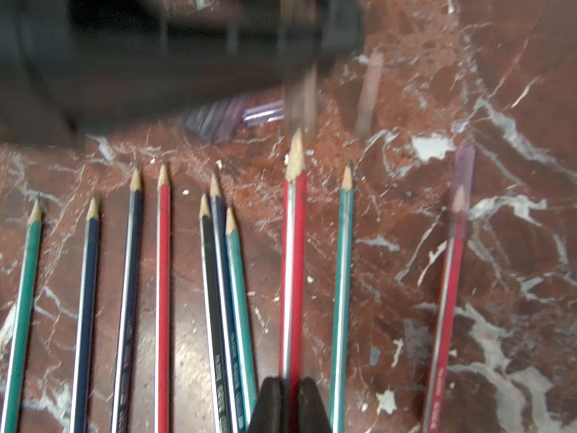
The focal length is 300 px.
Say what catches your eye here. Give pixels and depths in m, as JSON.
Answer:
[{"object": "green pencil", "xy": [345, 274], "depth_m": 0.155}, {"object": "purple cover", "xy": [465, 167], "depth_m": 0.157}, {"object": "capped pencil", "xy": [445, 320], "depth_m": 0.145}, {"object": "red pencil", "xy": [293, 274], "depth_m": 0.092}]

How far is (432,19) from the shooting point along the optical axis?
176 mm

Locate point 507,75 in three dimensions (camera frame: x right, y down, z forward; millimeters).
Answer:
(119, -71, 164)

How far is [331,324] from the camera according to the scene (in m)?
0.156

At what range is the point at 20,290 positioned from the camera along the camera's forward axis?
18.1 centimetres

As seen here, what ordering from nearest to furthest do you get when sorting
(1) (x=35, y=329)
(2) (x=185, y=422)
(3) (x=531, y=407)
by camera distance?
(3) (x=531, y=407), (2) (x=185, y=422), (1) (x=35, y=329)

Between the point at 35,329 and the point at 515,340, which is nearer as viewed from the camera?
the point at 515,340

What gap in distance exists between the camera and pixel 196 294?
0.557 feet

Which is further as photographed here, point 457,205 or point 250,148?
point 250,148

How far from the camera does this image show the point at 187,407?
16.0 centimetres

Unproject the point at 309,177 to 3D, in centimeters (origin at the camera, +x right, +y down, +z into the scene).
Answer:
(1.2, -2.1, 17.1)

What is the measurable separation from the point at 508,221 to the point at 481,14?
0.111 metres

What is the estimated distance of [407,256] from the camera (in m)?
0.156

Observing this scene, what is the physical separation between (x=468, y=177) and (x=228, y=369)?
0.154 metres

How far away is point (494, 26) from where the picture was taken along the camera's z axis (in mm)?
170

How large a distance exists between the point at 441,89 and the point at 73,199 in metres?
0.232

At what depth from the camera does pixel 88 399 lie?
0.168 meters

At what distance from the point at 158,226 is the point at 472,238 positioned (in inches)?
6.68
